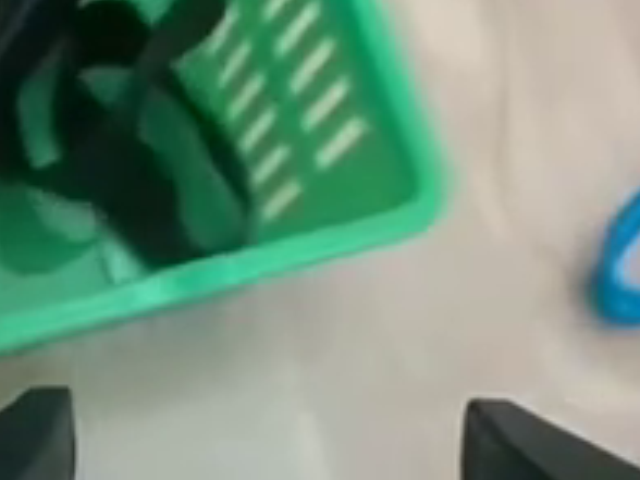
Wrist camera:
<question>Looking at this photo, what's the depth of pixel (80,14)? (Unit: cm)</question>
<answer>Pixel (80,14) lies at roughly 18.7 centimetres from the camera.</answer>
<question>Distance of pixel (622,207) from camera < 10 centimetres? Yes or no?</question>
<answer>No.</answer>
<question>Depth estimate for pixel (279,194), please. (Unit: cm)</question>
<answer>Along the camera's viewing axis, pixel (279,194) is 19.1 centimetres out.</answer>
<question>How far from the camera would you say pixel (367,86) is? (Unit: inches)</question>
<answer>From the lens, pixel (367,86) is about 6.4 inches away.</answer>
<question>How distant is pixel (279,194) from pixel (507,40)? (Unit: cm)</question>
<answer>In the real scene, pixel (507,40) and pixel (279,194) are separated by 7.4 centimetres, point to point.</answer>
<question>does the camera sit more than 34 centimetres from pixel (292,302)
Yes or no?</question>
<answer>No.</answer>
